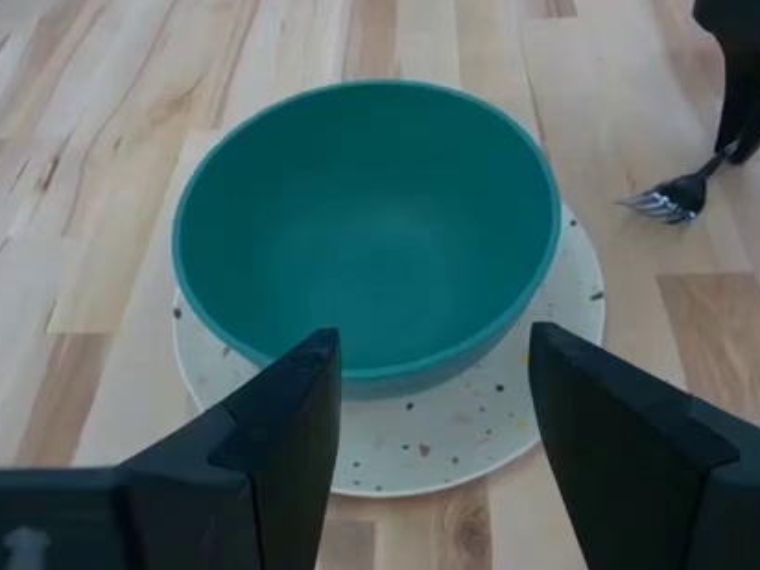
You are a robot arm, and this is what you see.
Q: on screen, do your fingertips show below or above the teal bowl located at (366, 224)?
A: Below.
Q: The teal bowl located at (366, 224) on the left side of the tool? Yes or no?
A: yes
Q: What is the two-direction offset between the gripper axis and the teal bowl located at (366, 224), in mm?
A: 16 mm left, 36 mm down.
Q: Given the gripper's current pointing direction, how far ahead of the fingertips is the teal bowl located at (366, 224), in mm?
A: 189 mm forward.
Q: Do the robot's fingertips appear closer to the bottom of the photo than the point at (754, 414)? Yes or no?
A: No.
